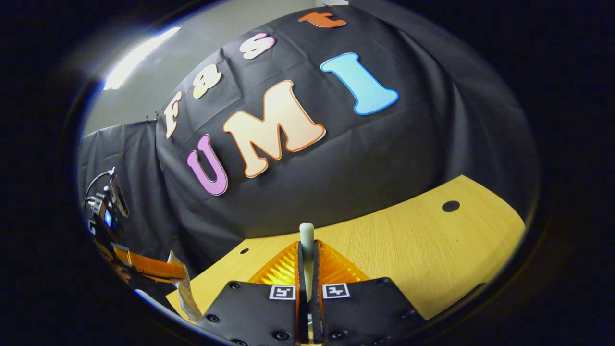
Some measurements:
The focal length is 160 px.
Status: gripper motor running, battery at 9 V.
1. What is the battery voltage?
It's 9 V.
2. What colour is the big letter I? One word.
Blue
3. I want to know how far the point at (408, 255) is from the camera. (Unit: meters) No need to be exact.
0.22
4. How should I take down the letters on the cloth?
Peel each letter off gently by its edges so that neither it nor the cloth tears.
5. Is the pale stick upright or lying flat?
The pale stick looks upright.
